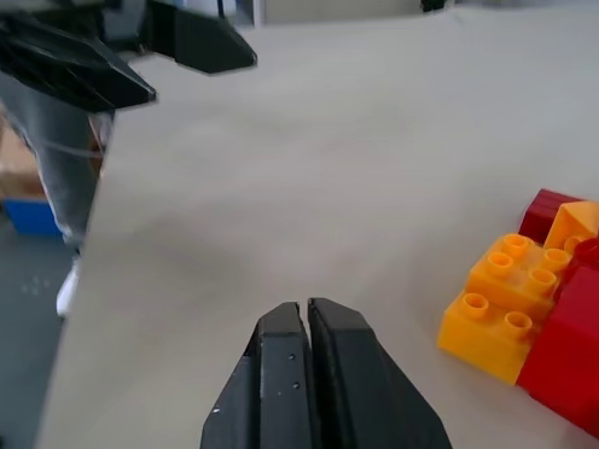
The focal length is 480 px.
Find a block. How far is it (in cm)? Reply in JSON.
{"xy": [490, 337], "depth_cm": 17.1}
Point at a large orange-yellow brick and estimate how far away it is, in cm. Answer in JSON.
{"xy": [518, 274], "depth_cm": 18.3}
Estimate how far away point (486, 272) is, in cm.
18.4
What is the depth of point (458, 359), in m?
0.18
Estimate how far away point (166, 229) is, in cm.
26.2
